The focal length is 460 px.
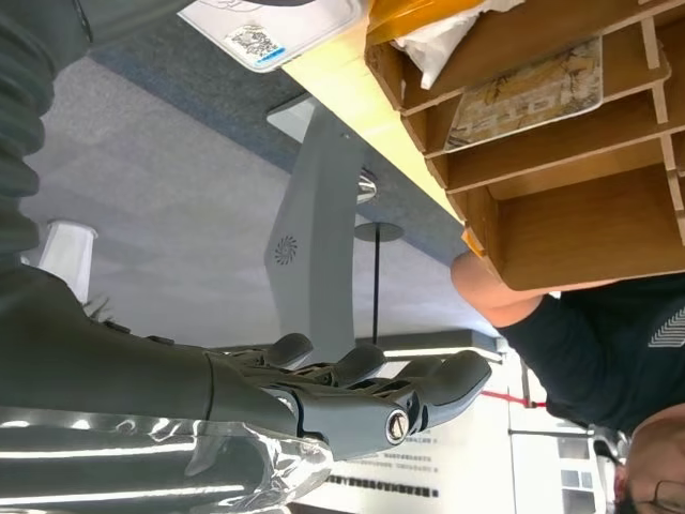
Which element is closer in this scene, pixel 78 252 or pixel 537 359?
pixel 537 359

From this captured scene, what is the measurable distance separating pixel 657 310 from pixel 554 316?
0.191 m

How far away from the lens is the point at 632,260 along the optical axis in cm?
25.3

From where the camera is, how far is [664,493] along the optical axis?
0.632 meters

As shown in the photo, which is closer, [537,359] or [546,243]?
[546,243]

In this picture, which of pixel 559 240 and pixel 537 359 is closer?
pixel 559 240

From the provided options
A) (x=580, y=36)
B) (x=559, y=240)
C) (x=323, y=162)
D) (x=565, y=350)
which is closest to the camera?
(x=580, y=36)

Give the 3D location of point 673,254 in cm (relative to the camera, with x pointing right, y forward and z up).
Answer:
(17.6, 24.2, 0.1)

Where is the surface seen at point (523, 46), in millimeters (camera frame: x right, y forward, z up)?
(75, 189, 87)

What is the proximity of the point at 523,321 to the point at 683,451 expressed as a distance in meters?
0.286

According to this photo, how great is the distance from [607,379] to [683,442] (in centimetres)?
12.9

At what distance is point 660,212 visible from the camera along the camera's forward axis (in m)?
0.252

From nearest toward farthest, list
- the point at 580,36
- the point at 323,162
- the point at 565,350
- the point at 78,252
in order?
1. the point at 580,36
2. the point at 565,350
3. the point at 323,162
4. the point at 78,252

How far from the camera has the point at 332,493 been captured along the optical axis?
5.758m

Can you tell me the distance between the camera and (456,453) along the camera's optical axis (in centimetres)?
520.2

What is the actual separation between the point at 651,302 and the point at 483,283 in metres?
0.344

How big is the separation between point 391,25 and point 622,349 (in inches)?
29.29

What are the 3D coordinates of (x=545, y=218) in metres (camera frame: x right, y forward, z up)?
(0.129, 0.291, 0.024)

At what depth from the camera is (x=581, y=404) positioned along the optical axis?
770mm

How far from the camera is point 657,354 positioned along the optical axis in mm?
750

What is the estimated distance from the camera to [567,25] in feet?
0.590

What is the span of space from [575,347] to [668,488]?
22.1cm

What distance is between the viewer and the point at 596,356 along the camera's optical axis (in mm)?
743
